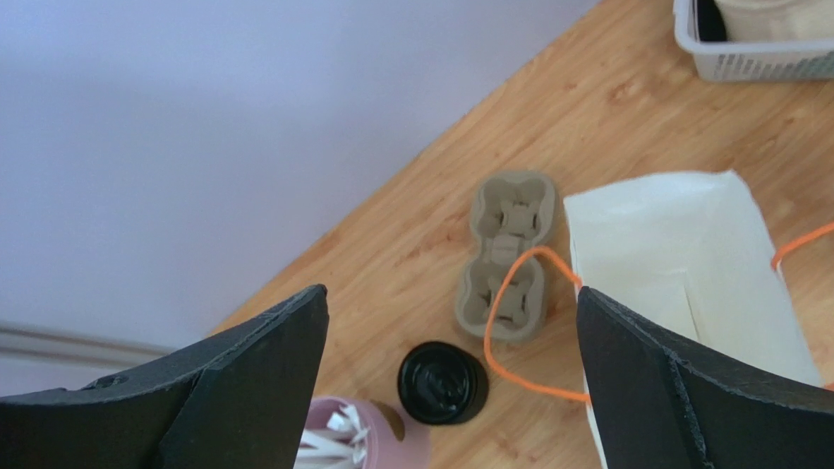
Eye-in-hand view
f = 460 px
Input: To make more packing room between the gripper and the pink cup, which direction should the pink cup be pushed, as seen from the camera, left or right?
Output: left
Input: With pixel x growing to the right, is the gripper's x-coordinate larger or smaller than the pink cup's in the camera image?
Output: larger
